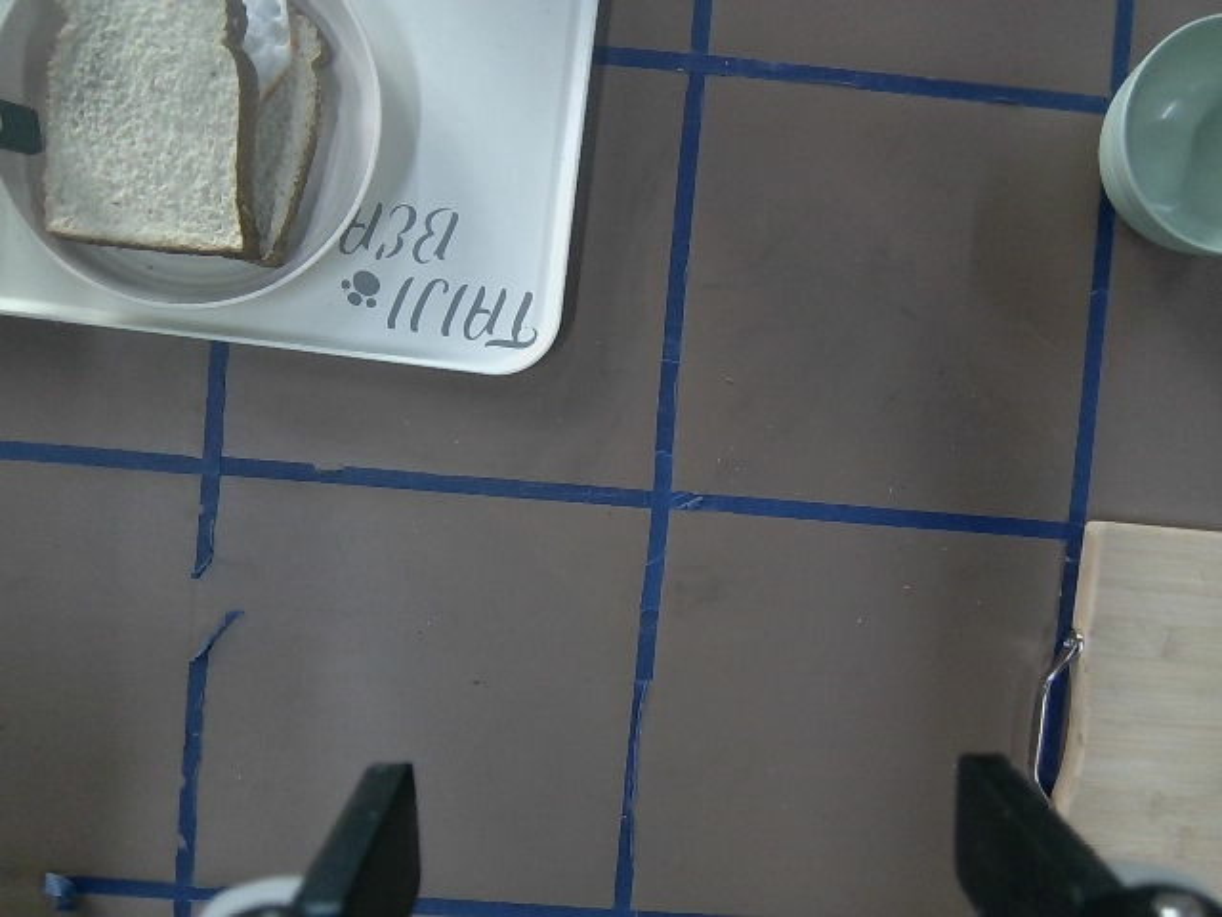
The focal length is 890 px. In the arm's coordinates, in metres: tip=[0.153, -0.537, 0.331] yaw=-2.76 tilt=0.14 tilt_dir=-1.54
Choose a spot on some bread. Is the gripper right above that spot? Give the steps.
Bread: pixel (149, 77)
Spot straight below the gripper: (612, 573)
Gap right in the picture ~ -0.221 m
Gap up in the picture ~ 0.254 m
Picture right, in the arm's axes = (cos(yaw), sin(yaw)) = (cos(-2.76), sin(-2.76)) = (-0.928, -0.372)
Picture up, in the arm's axes = (-sin(yaw), cos(yaw)) = (0.372, -0.928)
Move = gap right * picture right + gap up * picture up = -0.221 * (-0.928, -0.372) + 0.254 * (0.372, -0.928) = (0.300, -0.154) m
Goal = tip + move = (0.153, -0.537) + (0.300, -0.154) = (0.453, -0.691) m
Length of the move = sqrt(0.300**2 + (-0.154)**2) = 0.337 m
Lined up (within 0.02 m)? 0.337 >= 0.02, so no
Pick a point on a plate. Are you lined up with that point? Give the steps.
Plate: pixel (184, 281)
Spot straight below the gripper: (612, 573)
Gap right in the picture ~ -0.226 m
Gap up in the picture ~ 0.163 m
Picture right, in the arm's axes = (cos(yaw), sin(yaw)) = (cos(-2.76), sin(-2.76)) = (-0.928, -0.372)
Picture up, in the arm's axes = (-sin(yaw), cos(yaw)) = (0.372, -0.928)
Move = gap right * picture right + gap up * picture up = -0.226 * (-0.928, -0.372) + 0.163 * (0.372, -0.928) = (0.270, -0.067) m
Goal = tip + move = (0.153, -0.537) + (0.270, -0.067) = (0.423, -0.604) m
Length of the move = sqrt(0.270**2 + (-0.067)**2) = 0.278 m
Lined up (within 0.02 m)? 0.278 >= 0.02, so no
